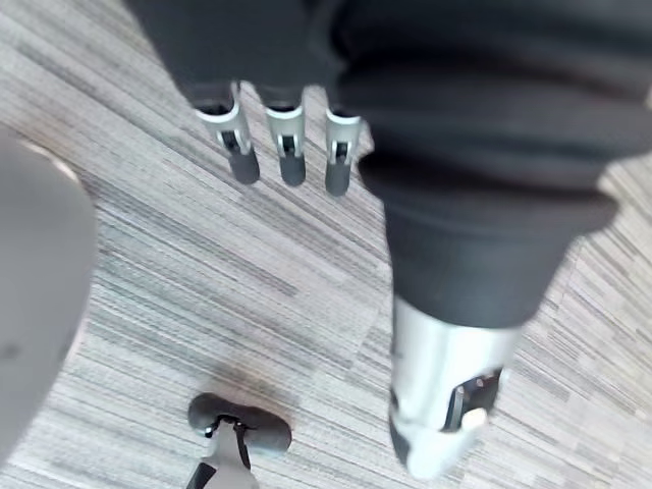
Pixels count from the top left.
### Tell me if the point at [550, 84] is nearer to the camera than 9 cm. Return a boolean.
True

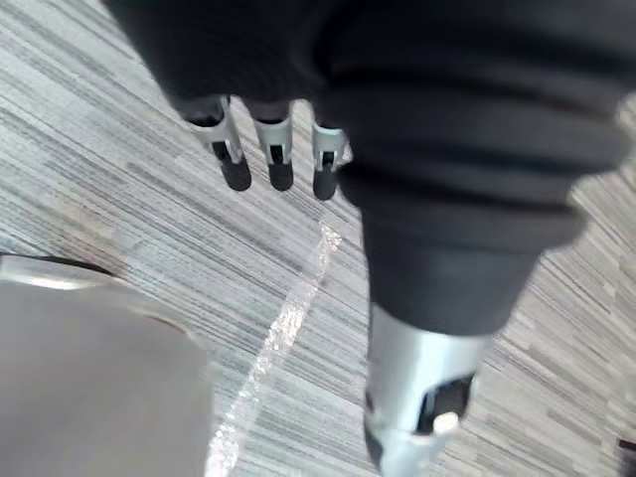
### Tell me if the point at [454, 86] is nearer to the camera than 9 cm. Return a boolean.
True

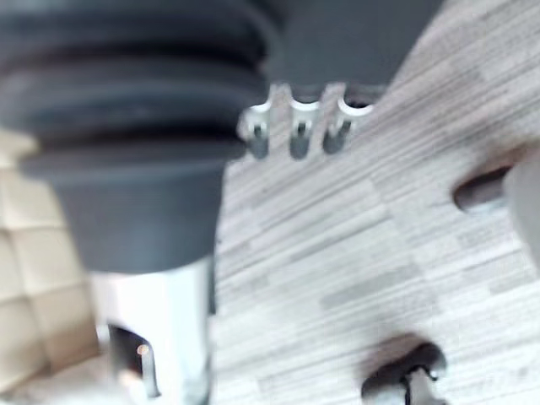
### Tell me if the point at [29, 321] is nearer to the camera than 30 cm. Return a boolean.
False

